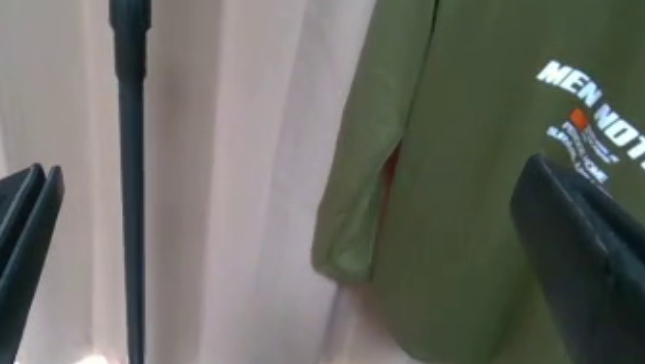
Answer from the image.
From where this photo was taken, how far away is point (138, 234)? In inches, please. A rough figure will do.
25 inches
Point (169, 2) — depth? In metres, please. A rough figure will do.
0.67 metres
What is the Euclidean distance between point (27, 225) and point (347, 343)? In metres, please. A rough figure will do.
0.93 metres
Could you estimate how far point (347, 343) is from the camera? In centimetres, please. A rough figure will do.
102 centimetres
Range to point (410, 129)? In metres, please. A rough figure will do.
0.67 metres
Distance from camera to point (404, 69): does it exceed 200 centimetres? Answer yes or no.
No
